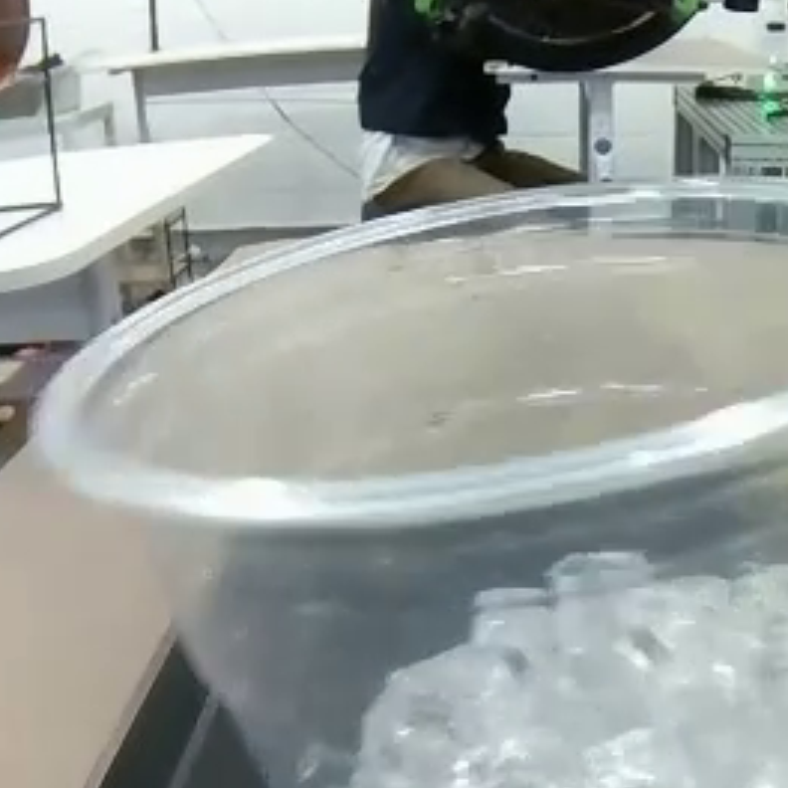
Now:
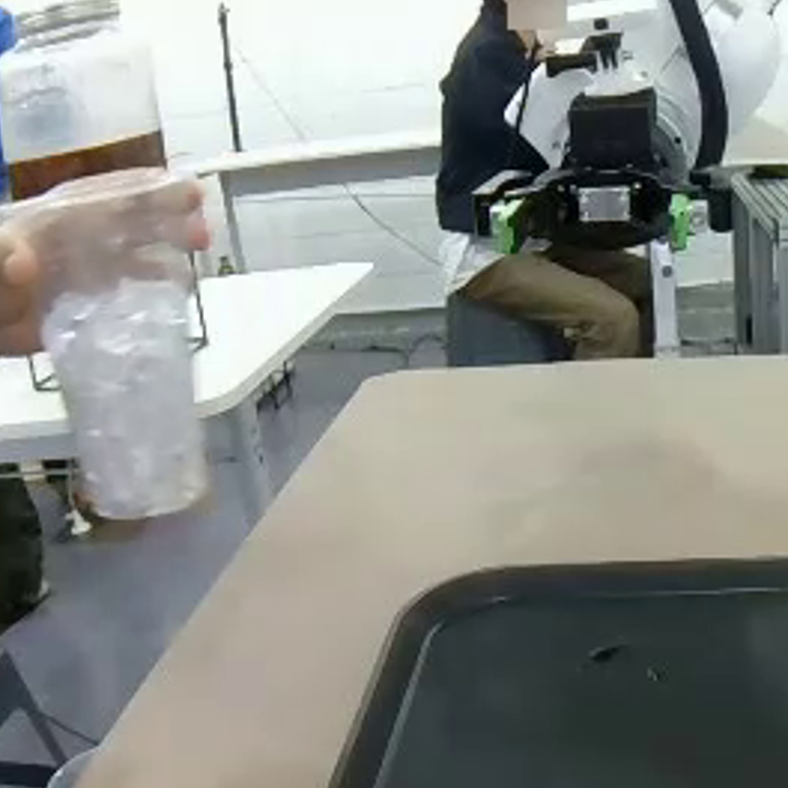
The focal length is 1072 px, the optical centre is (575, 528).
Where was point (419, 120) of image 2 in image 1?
[349, 26]
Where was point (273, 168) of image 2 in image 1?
[189, 66]
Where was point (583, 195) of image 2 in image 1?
out of view
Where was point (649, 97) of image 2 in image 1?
out of view
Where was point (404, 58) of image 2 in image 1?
out of view
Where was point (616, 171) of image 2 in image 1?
out of view
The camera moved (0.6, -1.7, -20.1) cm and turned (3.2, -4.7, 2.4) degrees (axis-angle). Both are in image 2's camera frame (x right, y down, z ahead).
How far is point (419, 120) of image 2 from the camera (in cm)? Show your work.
In image 1: (349, 26)
Lens distortion: too large to triangulate
Depth ≈ 388.7 cm
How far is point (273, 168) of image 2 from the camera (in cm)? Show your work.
In image 1: (189, 66)
Lens distortion: too large to triangulate
Depth ≈ 333.0 cm
